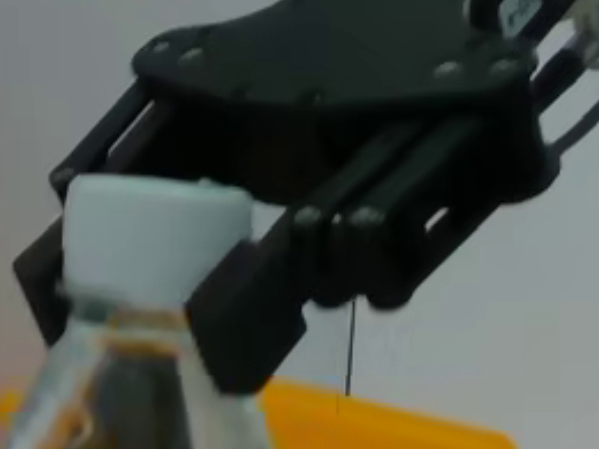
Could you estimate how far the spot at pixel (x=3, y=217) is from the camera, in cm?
66.8
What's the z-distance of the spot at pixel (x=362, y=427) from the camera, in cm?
67.2
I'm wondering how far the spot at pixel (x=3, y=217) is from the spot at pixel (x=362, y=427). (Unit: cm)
19.7
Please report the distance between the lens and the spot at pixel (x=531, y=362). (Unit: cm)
97.9
